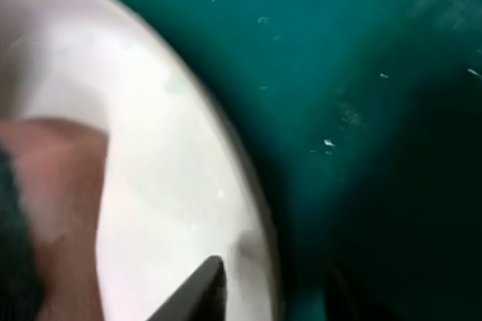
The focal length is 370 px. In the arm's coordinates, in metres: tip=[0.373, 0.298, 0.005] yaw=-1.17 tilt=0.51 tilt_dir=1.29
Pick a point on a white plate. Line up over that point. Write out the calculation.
White plate: pixel (40, 49)
Spot straight below the gripper: (280, 270)
Gap right in the picture ≈ -0.095 m
Gap up in the picture ≈ 0.064 m
Picture right, in the arm's axes = (cos(yaw), sin(yaw)) = (cos(-1.17), sin(-1.17)) = (0.390, -0.921)
Picture up, in the arm's axes = (-sin(yaw), cos(yaw)) = (0.921, 0.390)
Move = gap right × picture right + gap up × picture up = -0.095 × (0.390, -0.921) + 0.064 × (0.921, 0.390) = (0.022, 0.112) m
New position = tip + move = (0.373, 0.298) + (0.022, 0.112) = (0.395, 0.410) m
Length of the move = √(0.022² + 0.112²) = 0.114 m
Already lined up (within 0.02 m)? 0.114 ≥ 0.02, so no
